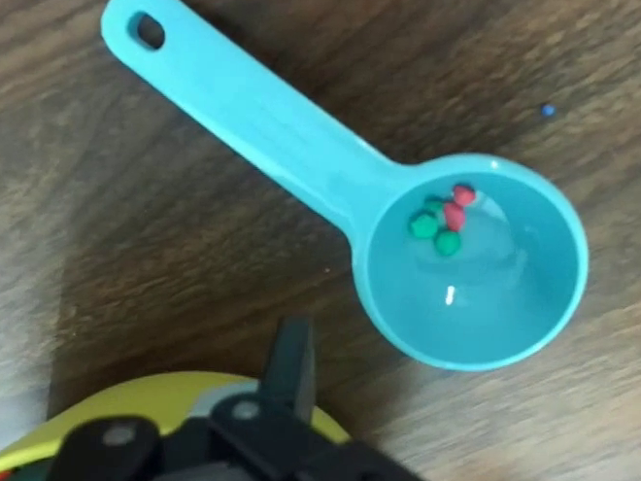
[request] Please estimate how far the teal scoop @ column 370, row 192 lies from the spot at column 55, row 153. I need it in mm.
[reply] Roughly 92mm.
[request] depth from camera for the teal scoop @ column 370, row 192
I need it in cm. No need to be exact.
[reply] I'd say 18cm.
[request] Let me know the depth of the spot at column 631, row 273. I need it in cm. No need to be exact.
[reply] Looks like 23cm.
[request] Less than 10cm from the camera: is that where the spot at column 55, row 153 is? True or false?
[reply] False.
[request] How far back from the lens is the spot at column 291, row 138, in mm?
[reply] Approximately 182mm.
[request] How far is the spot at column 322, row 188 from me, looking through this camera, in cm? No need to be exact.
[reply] Estimated at 18cm.
